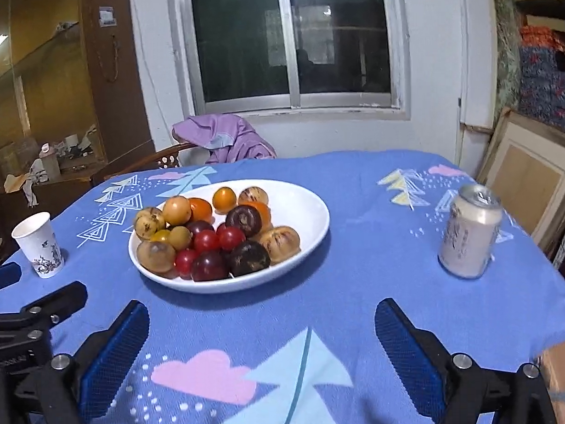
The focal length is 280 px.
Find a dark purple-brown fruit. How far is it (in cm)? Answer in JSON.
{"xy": [244, 217], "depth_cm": 31.9}
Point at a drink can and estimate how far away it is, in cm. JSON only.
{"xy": [477, 213], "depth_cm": 22.1}
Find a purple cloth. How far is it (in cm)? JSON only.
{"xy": [232, 140], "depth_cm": 110.9}
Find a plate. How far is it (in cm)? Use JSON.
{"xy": [296, 206], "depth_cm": 40.2}
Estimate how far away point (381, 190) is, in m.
0.444
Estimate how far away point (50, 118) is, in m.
1.245
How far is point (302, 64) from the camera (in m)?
1.288
